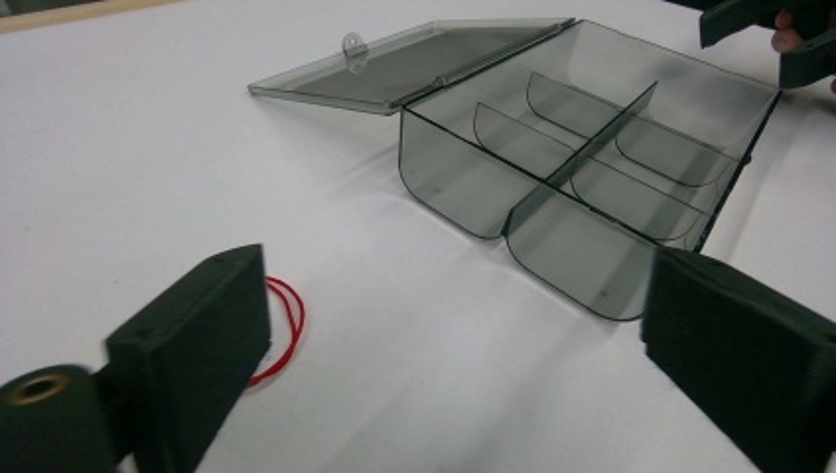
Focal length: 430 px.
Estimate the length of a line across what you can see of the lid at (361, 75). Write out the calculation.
Real span ≈ 15.9 cm
Opposite edges: (251, 91), (517, 53)
Span in the image = √((517 − 251)² + (91 − 53)²) = 269 px
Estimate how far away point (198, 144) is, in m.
0.223
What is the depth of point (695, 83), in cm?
25.8
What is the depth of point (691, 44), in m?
0.396
